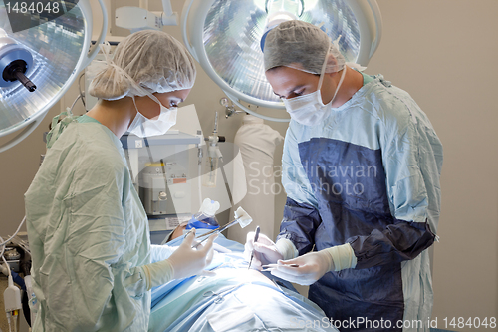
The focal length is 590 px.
> Determine whether the surgeon in green gown seen at (106, 198) is positioned farther from the camera than the gown sleeve seen at (406, 191).
No.
> Distance of the white hairnet cap seen at (144, 67) from camera < 2 feet?
No.
> Distance between the latex glove seen at (315, 264) and the white hairnet cap seen at (144, 67) please
(in feet)
2.2 feet.
> Under 12 feet from the camera, the spot at (351, 115)?
Yes.
> What's the camera's distance to the latex glove seen at (315, 264)? (in feet)
5.2 feet.
> distance from camera to the spot at (55, 210)? (in feet)
4.3 feet.
